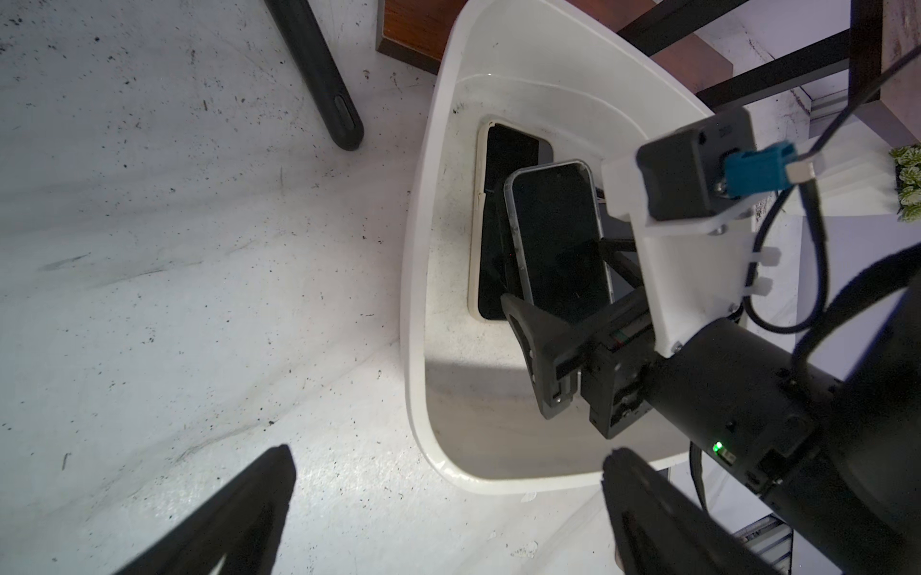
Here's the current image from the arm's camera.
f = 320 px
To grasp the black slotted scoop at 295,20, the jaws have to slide left.
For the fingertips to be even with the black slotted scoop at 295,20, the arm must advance 7 in.
